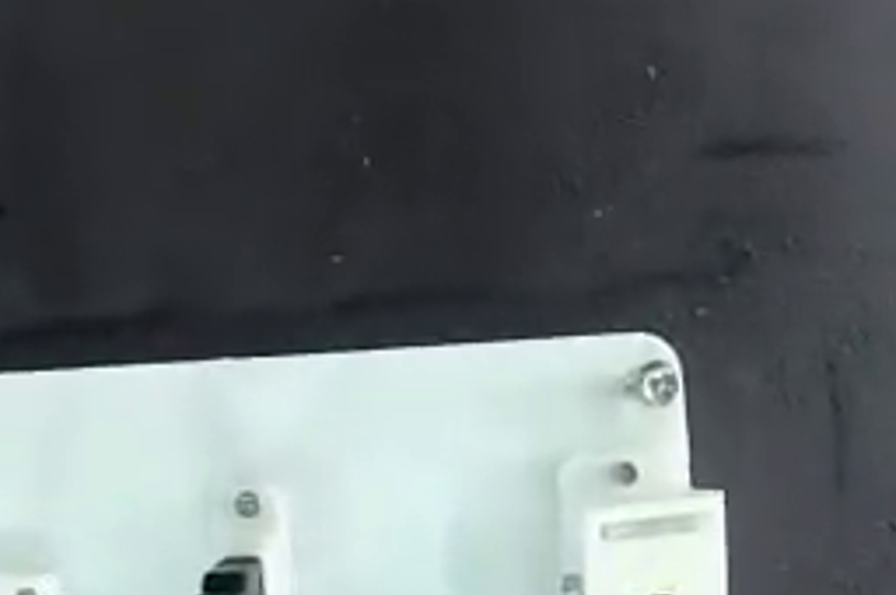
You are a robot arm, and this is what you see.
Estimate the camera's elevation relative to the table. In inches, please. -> ~6.2 inches
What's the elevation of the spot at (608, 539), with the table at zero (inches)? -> ~1.1 inches
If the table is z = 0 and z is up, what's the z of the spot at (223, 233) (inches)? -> ~0.0 inches
